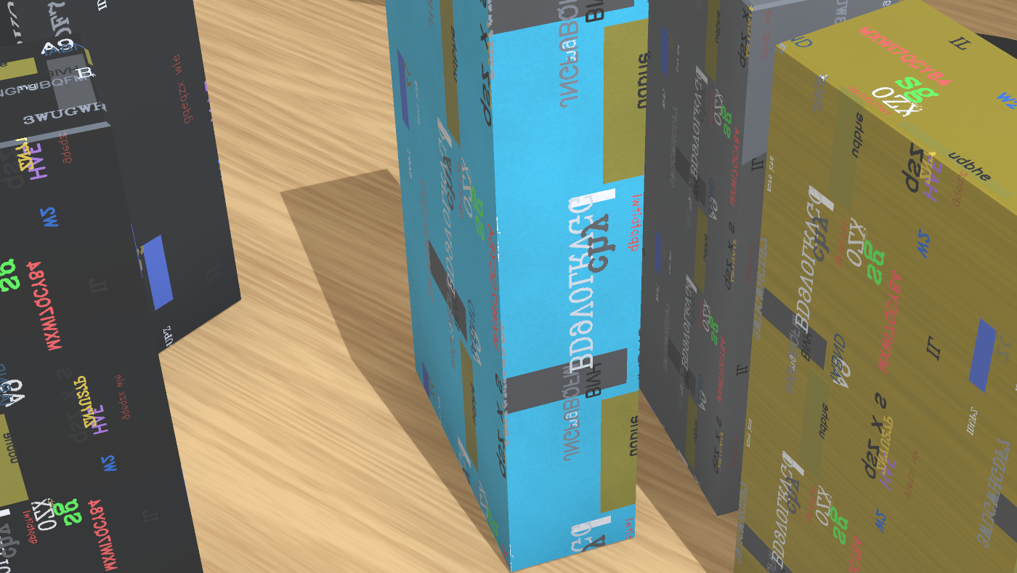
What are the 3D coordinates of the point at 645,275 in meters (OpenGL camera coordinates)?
(0.040, 0.003, -0.500)

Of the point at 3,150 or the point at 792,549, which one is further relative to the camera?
the point at 792,549

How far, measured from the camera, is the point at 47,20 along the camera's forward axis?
1.519 ft

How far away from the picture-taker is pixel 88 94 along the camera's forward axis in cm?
34.5

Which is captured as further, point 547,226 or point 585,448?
point 585,448

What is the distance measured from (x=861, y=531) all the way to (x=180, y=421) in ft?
0.752

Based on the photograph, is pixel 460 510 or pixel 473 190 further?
pixel 460 510

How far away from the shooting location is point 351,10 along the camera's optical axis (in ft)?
2.383

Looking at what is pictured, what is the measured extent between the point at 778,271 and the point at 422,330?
15.9cm

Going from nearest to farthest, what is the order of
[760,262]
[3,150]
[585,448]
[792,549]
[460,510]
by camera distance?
[3,150] < [760,262] < [792,549] < [585,448] < [460,510]

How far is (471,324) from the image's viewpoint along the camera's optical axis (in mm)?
447

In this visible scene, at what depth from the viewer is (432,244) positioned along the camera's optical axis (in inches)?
18.57

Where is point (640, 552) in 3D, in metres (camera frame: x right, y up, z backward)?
(0.037, -0.075, -0.478)

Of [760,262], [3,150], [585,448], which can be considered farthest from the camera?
[585,448]

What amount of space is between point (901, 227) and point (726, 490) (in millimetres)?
162

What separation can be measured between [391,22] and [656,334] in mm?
123

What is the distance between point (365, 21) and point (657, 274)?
274 millimetres

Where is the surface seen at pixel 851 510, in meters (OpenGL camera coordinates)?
(0.079, -0.052, -0.390)

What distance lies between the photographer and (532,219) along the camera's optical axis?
0.400 metres

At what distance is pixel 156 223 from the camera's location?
0.526 meters

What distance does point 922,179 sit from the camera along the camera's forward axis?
325mm

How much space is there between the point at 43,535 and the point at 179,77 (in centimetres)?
16.7

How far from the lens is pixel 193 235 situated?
54.1cm
